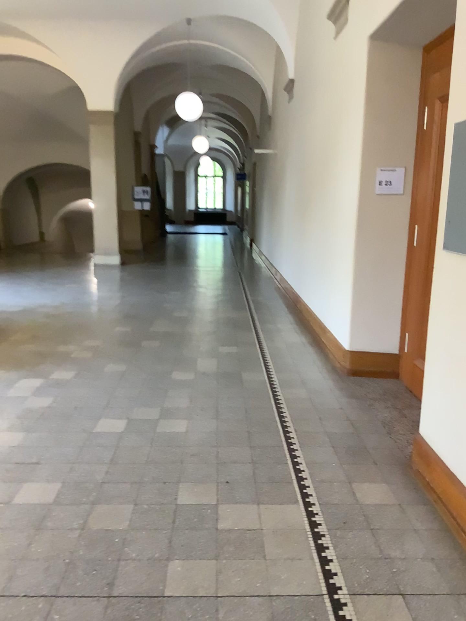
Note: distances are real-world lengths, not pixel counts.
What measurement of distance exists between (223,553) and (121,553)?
42 cm

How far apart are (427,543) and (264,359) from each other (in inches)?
100

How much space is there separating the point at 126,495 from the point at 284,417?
130 centimetres

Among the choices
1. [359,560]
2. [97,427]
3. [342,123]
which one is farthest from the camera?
[342,123]

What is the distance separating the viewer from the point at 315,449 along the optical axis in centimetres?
307

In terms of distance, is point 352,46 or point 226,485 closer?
point 226,485

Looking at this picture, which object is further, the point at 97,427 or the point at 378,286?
the point at 378,286

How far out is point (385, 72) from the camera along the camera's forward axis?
13.1 feet

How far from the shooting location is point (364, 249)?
428 centimetres

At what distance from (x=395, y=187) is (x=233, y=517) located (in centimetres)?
292

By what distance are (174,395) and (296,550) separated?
1850 millimetres

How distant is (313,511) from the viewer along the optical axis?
2.44m

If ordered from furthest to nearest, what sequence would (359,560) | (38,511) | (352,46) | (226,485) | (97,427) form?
1. (352,46)
2. (97,427)
3. (226,485)
4. (38,511)
5. (359,560)

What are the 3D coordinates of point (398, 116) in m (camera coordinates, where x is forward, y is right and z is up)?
(4.06, 1.31, 1.47)

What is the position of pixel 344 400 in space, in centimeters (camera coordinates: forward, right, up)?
(382, 84, -72)

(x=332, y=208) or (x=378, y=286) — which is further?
(x=332, y=208)

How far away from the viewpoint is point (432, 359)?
2.66 metres

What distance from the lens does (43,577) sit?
78.8 inches

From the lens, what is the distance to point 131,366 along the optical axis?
443 cm

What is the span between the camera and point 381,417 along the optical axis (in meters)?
3.52

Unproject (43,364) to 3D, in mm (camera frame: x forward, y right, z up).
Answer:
(4453, -1626, -520)

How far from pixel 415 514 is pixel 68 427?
2.10 m

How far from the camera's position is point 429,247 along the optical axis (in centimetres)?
375
